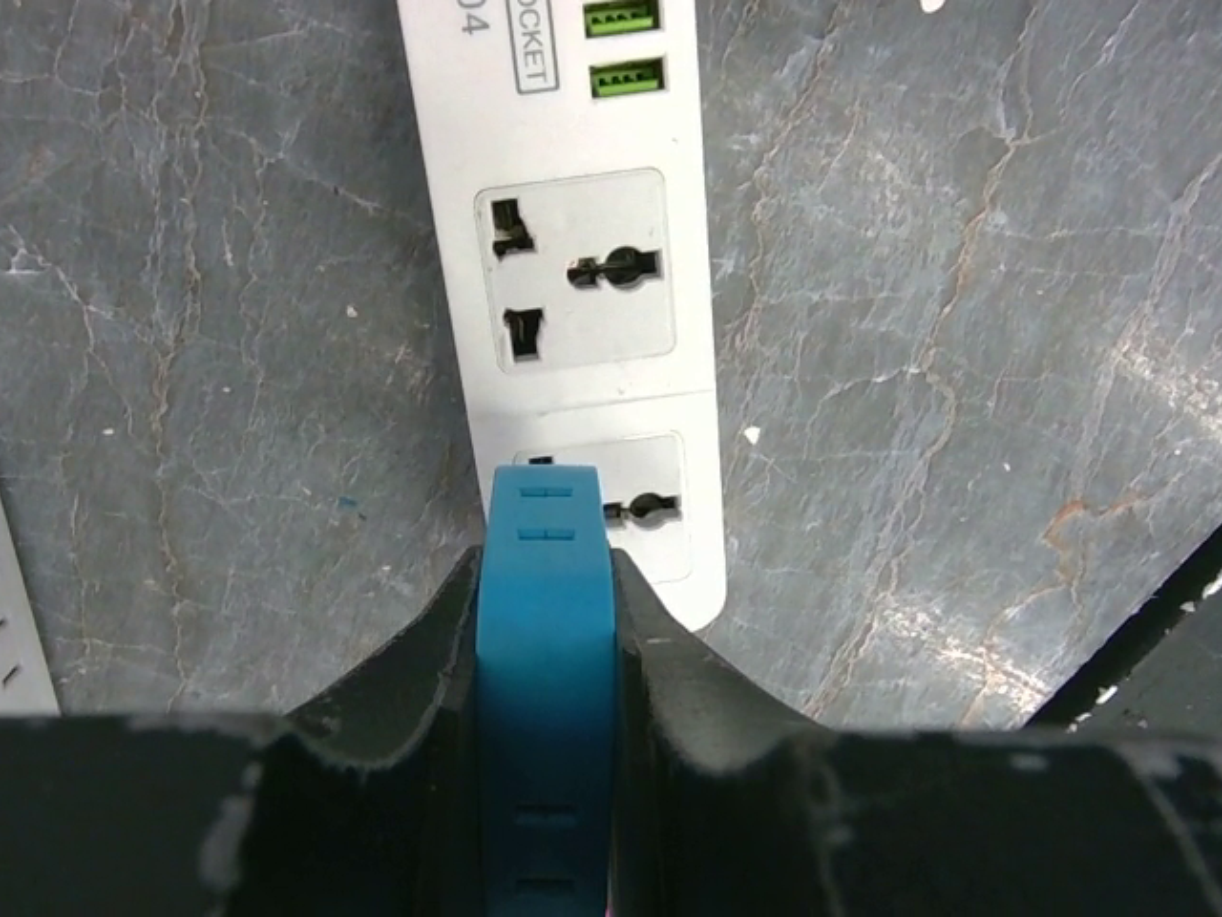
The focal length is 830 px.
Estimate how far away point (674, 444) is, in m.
0.165
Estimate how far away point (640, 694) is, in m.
0.083
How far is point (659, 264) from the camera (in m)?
0.152
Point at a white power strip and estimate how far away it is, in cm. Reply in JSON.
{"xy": [556, 81], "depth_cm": 13.9}
